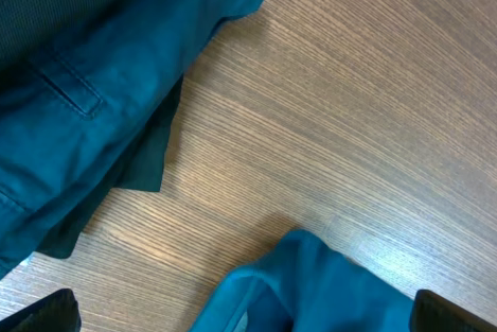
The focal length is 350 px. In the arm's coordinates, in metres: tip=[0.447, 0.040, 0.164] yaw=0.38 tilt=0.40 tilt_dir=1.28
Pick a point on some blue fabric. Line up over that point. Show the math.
Blue fabric: pixel (59, 119)
Spot straight below the gripper: (188, 195)
Error right in the image ≈ -0.069 m
Error up in the image ≈ 0.054 m
Image right, in the arm's axes = (cos(yaw), sin(yaw)) = (cos(0.38), sin(0.38)) = (0.929, 0.371)
Image up, in the arm's axes = (-sin(yaw), cos(yaw)) = (-0.371, 0.929)
Move = error right × image right + error up × image up = -0.069 × (0.929, 0.371) + 0.054 × (-0.371, 0.929) = (-0.084, 0.025) m
Goal = tip + move = (0.447, 0.040) + (-0.084, 0.025) = (0.363, 0.065) m
Length of the move = √((-0.084)² + 0.025²) = 0.088 m
Lined up before moving (within 0.02 m)? 0.088 ≥ 0.02, so no
